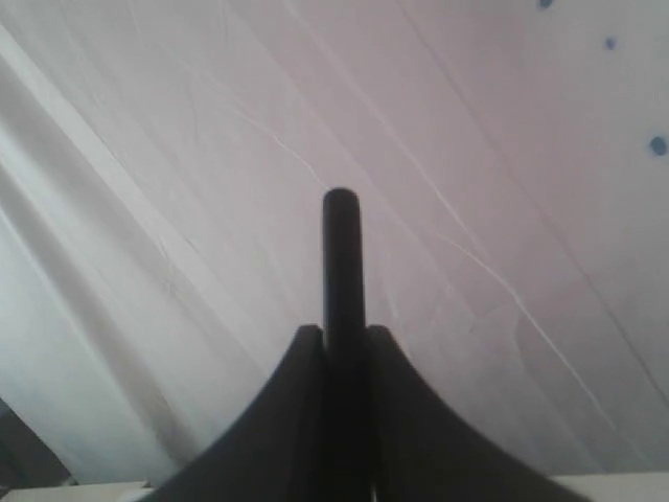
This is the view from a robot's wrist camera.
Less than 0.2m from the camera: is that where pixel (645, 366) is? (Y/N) N.
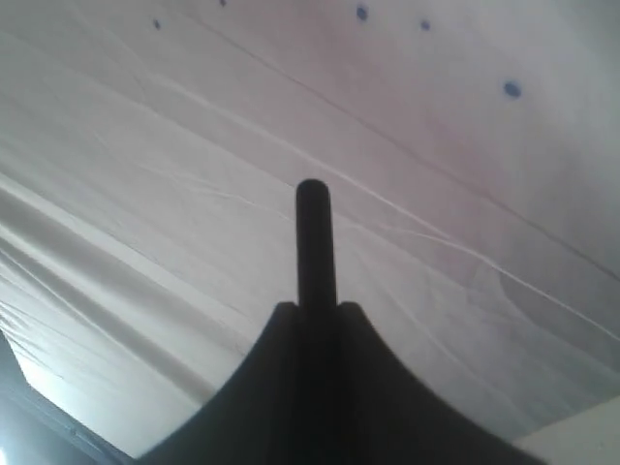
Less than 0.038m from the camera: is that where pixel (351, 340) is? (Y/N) N.
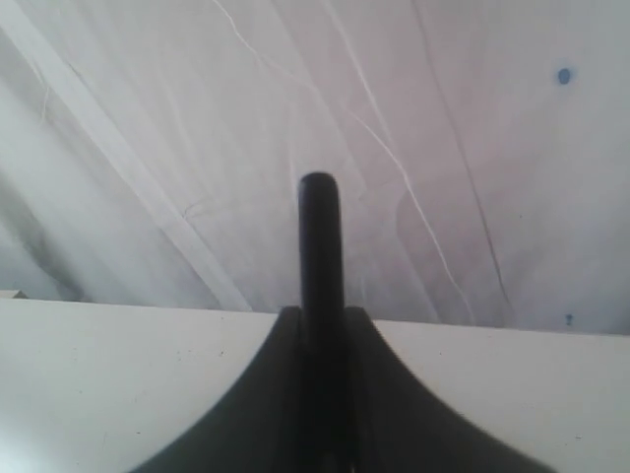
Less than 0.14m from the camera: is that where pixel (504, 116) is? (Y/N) N.
